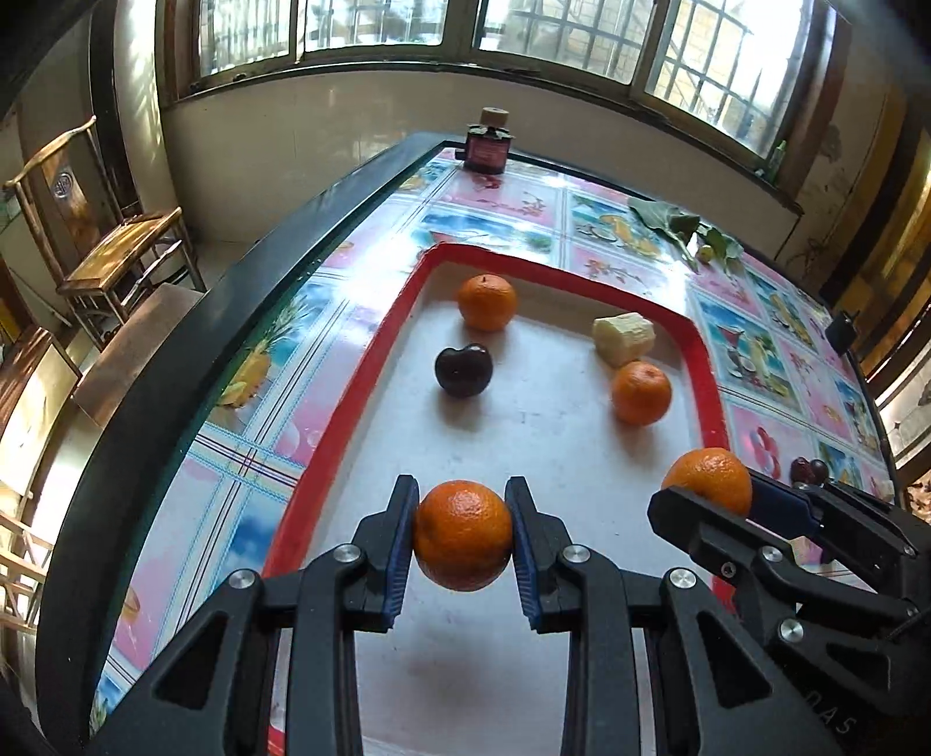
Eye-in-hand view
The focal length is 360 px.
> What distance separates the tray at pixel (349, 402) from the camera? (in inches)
approximately 6.2 inches
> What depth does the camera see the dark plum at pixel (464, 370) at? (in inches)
approximately 7.0 inches
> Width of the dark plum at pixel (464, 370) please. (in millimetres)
approximately 29 millimetres
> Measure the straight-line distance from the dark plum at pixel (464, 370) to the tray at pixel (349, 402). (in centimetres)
approximately 5.8 centimetres
